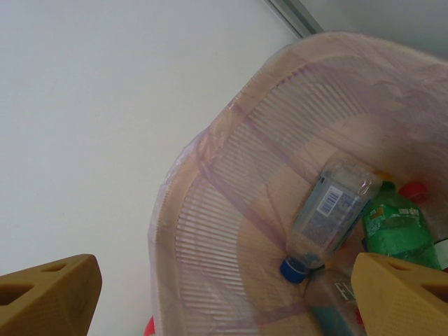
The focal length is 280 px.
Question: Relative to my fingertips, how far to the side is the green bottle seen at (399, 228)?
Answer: Right: 18.1 cm

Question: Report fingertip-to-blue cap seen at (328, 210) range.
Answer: 23.8 cm

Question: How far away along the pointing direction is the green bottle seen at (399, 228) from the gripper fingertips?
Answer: 15.8 cm

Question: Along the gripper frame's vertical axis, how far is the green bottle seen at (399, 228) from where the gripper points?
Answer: Down: 11.1 cm

